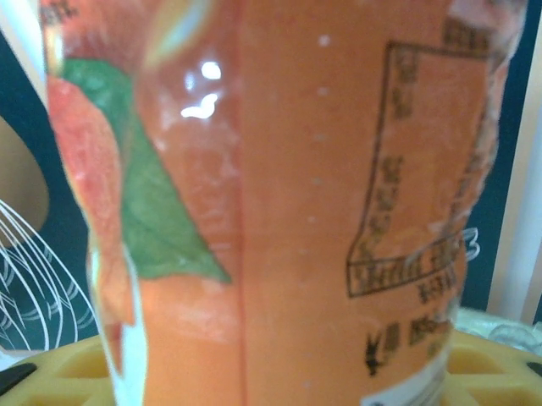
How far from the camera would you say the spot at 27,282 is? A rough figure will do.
41cm

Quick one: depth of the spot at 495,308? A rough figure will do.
32cm

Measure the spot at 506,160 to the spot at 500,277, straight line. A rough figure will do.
12cm

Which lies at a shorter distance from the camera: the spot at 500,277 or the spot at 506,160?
The spot at 506,160

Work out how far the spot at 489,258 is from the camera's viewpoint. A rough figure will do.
29cm

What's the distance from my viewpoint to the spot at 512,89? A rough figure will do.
21cm

